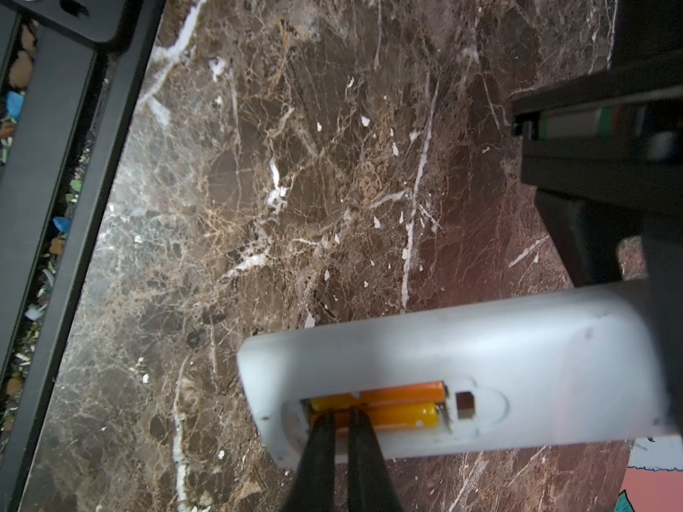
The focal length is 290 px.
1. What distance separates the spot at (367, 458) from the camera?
68 millimetres.
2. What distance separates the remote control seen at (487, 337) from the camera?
81 millimetres.
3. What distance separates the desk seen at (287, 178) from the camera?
195 millimetres.
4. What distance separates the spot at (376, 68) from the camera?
214 millimetres.
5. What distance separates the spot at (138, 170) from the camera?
162 millimetres.
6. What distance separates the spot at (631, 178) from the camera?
64 millimetres.
